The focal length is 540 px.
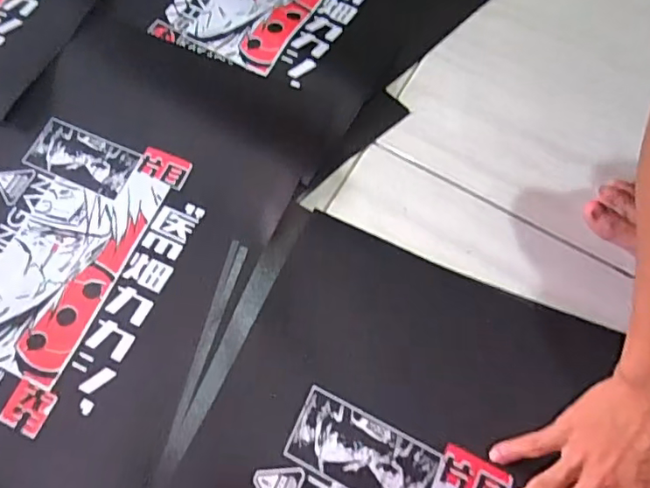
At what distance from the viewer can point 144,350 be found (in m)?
0.515

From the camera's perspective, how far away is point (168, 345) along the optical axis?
1.717ft

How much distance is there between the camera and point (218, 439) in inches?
19.82

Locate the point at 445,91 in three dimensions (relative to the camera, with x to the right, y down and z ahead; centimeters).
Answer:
(13.9, -18.2, 64.7)

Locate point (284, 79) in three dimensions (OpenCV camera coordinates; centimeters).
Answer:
(-4.9, -19.7, 62.7)

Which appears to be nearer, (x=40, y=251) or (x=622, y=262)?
(x=40, y=251)

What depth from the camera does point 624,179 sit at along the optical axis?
0.627m

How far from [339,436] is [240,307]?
0.145 metres

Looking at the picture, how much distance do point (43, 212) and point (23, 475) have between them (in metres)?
0.249

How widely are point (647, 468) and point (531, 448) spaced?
0.081 metres

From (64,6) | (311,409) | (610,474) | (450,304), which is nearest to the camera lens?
(610,474)

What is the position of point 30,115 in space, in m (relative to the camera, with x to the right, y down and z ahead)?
(-0.345, -0.148, 0.580)

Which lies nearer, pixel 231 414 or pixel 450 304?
pixel 231 414

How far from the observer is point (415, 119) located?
0.629m

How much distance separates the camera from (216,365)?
1.720 feet

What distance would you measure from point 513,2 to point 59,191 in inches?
23.80

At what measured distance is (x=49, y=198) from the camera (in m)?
0.550

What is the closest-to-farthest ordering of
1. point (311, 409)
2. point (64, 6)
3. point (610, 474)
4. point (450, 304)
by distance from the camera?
point (610, 474) → point (311, 409) → point (450, 304) → point (64, 6)

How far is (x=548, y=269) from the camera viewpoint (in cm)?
58.0

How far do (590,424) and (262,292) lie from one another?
0.933ft

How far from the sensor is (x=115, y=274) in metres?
0.533

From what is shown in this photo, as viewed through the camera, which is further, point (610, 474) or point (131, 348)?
point (131, 348)

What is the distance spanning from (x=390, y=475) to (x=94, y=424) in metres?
0.262
